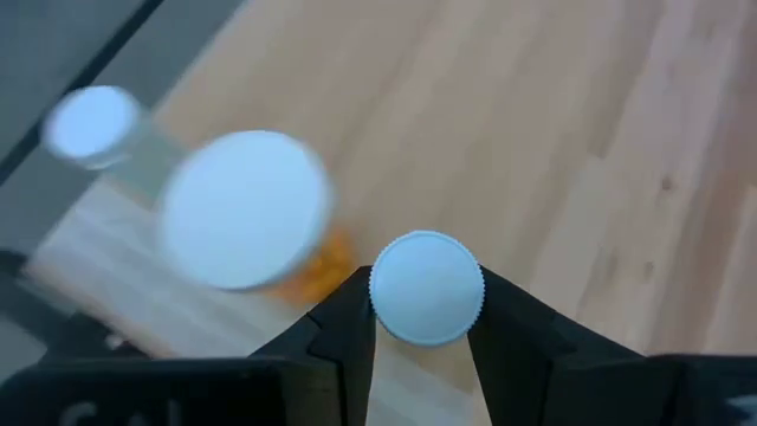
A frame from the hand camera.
In the camera image, which way should you not move to go from the orange bottle at (245, 225) toward the white cap at (426, 288), left or right? Format: JSON
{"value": "left"}
Within the frame, could more equal-width items be lined up side by side to the right of the orange bottle at (245, 225) than to its left? Format: JSON
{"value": "yes"}
